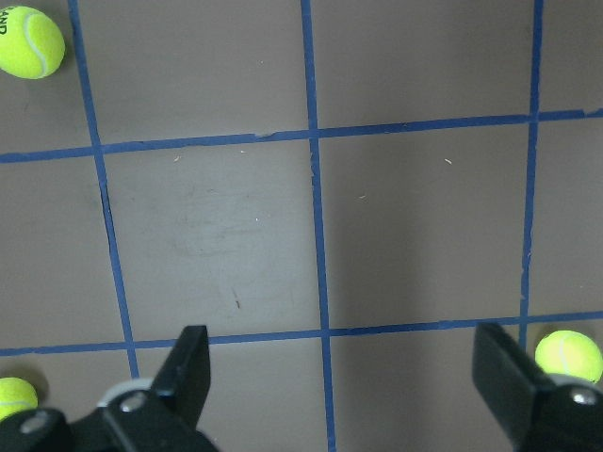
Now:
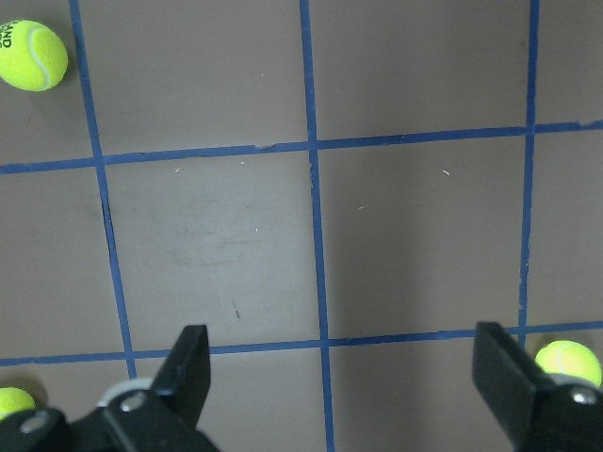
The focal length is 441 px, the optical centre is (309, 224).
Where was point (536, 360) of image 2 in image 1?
[537, 352]
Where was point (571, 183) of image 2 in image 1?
[575, 171]
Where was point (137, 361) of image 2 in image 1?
[137, 350]
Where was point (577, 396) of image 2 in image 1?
on the gripper
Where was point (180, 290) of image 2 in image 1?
[180, 280]
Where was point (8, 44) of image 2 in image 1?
[4, 31]
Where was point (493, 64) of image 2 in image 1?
[496, 51]
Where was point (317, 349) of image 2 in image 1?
[318, 339]
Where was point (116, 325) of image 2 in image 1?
[116, 315]
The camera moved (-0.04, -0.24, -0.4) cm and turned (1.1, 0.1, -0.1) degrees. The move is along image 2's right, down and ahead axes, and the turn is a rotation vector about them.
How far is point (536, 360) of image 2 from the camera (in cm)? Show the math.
Same point in image 1: (537, 352)
Lens distortion: small
With the camera's turn undone = (537, 352) rotated by (-1.1, -0.1, 0.1) degrees = (537, 362)
Shift in y = 362 - 360 = 2 px, too small to triangulate
Estimated depth: about 52.5 cm
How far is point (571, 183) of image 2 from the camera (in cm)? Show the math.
Same point in image 1: (575, 171)
Lens distortion: small
With the camera's turn undone = (575, 171) rotated by (-1.1, -0.1, 0.1) degrees = (573, 180)
Shift in y = 180 - 183 = -3 px, too small to triangulate
Estimated depth: about 49.6 cm
